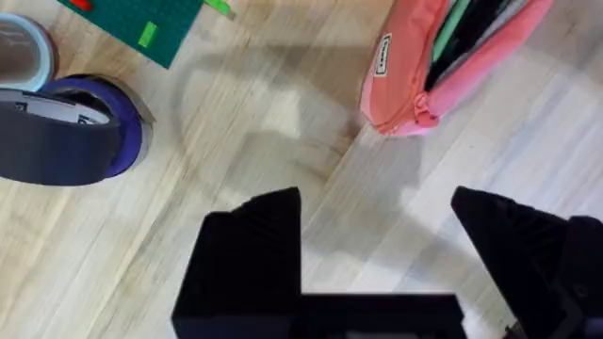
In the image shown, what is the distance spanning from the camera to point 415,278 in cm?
40.1

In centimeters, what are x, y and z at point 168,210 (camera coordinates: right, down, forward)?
(-14.5, 4.2, 38.2)

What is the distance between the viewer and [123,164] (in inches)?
13.01

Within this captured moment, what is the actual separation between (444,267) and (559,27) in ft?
0.913

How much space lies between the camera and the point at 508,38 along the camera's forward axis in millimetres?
270

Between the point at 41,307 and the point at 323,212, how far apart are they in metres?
0.352

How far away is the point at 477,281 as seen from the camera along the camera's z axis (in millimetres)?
402

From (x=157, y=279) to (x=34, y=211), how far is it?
154 mm

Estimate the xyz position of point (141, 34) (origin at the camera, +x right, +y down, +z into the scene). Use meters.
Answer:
(-0.156, -0.138, 0.341)

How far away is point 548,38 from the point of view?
347 mm

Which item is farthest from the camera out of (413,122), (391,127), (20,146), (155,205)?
(155,205)

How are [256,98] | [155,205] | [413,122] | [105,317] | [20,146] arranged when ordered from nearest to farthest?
[20,146] → [413,122] → [256,98] → [155,205] → [105,317]

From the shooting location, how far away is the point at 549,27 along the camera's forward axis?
0.346m

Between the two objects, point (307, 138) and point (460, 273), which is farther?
point (460, 273)

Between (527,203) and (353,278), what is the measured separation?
21.1 cm

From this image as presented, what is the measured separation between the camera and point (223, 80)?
35.4 centimetres

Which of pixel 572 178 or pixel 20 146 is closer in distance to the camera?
pixel 20 146

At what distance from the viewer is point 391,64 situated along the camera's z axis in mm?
299

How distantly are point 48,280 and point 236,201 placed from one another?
242 mm

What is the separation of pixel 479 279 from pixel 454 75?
25.7 cm

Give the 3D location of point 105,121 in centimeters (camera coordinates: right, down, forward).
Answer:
(-17.3, -4.6, 30.7)

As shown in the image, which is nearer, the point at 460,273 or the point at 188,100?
the point at 188,100

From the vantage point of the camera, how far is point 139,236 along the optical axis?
1.274ft
